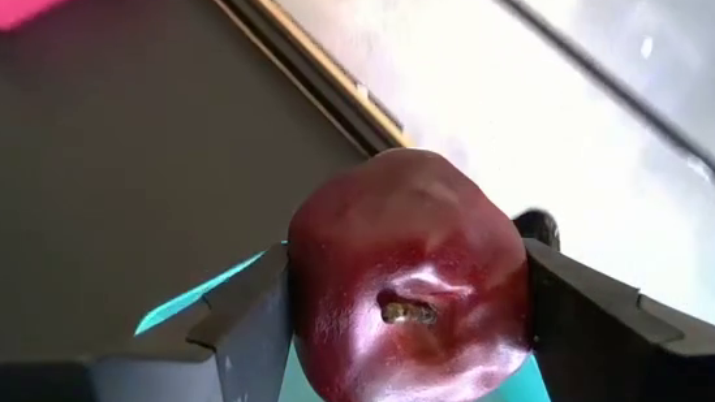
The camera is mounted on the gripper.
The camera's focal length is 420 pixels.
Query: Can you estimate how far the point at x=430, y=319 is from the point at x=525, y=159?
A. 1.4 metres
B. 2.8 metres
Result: A. 1.4 metres
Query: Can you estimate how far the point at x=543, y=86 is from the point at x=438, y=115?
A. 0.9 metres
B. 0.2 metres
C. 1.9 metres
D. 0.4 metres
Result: D. 0.4 metres
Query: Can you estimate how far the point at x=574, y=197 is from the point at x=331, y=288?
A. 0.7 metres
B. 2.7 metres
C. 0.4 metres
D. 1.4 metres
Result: D. 1.4 metres
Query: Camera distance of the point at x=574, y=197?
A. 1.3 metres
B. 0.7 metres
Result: A. 1.3 metres
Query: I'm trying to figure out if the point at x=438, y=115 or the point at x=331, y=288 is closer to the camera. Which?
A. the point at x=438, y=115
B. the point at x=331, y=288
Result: B. the point at x=331, y=288
